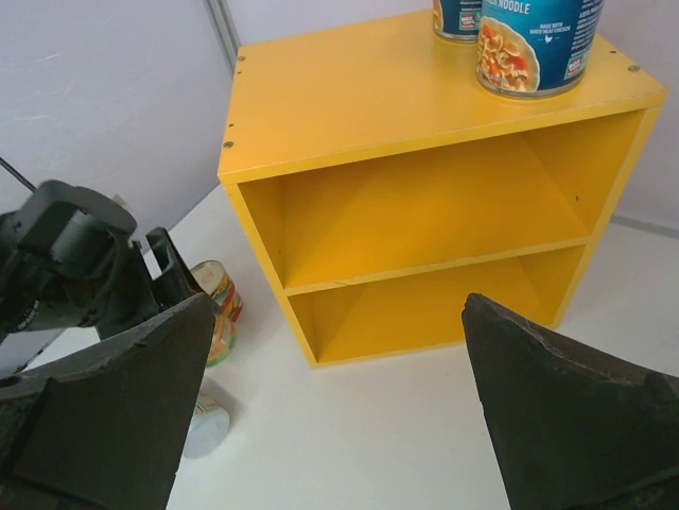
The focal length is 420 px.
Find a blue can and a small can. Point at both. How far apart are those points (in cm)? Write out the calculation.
Blue can: pixel (536, 41), depth ≈ 29.1 cm
Small can: pixel (210, 275), depth ≈ 61.0 cm
Difference across the image ≈ 37.8 cm
Depth difference = 61.0 - 29.1 = 31.9 cm
Straight-line distance = √(difference across the image² + depth difference²) = √(37.8² + 31.9²) = 49.5 cm
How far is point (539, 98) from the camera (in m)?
0.321
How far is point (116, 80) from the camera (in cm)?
70.2
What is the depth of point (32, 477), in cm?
6.4
